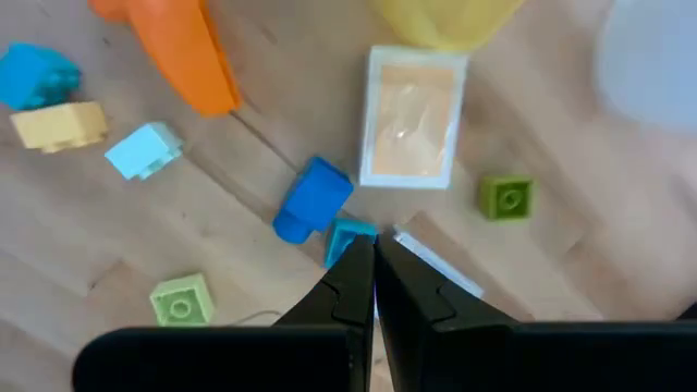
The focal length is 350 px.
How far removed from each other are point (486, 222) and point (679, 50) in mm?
190

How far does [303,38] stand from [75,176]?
0.585 ft

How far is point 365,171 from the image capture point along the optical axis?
0.796ft

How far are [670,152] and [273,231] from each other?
33.5 cm

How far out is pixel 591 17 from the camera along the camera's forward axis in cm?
25.8

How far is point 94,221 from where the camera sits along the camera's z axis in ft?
0.80

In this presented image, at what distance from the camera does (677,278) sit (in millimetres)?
331

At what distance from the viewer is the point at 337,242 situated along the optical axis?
251mm

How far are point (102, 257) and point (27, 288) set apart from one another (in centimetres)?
5.6

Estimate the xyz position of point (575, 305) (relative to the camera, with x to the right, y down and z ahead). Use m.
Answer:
(0.212, 0.103, 0.322)

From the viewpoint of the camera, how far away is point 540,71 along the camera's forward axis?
0.26 meters

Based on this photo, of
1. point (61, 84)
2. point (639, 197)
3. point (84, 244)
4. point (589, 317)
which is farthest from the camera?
point (589, 317)

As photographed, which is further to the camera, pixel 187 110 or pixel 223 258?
pixel 223 258

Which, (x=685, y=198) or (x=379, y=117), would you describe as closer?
(x=379, y=117)

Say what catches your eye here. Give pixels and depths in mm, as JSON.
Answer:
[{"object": "blue block", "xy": [313, 198], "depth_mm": 229}]

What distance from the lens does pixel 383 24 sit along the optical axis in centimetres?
23.8

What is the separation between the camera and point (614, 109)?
27.7cm

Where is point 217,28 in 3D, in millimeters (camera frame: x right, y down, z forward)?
(-82, -105, 225)
